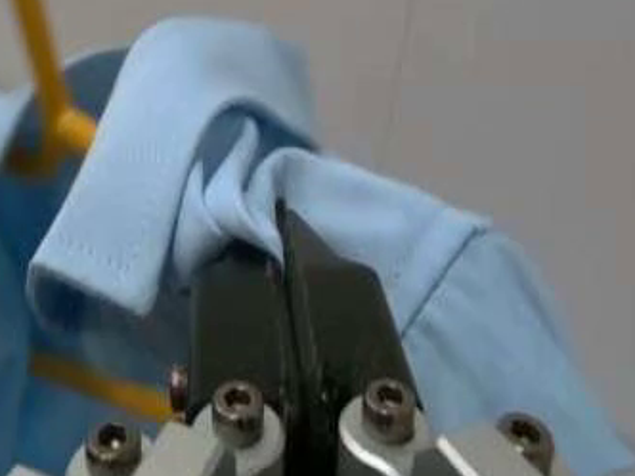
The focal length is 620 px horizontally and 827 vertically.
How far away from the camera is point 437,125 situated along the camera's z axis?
70.1cm

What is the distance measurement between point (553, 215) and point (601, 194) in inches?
1.73

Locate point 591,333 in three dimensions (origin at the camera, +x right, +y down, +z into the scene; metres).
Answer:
(0.266, 0.071, 0.661)

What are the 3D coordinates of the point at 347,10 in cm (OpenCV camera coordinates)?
(3.1, -19.6, 72.8)

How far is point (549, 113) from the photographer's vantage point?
2.114ft

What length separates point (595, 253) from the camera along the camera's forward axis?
2.117ft

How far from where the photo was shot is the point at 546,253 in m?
0.666

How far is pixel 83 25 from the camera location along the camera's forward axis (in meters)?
0.954

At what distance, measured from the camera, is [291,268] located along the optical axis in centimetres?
12.4

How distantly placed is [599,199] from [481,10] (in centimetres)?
17.8

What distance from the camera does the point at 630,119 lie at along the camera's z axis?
611mm

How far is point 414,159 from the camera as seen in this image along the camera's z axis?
28.38 inches

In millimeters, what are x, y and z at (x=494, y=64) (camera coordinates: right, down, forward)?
(173, -131, 661)

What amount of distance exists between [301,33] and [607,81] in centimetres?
32.8

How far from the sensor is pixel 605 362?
65.9 centimetres
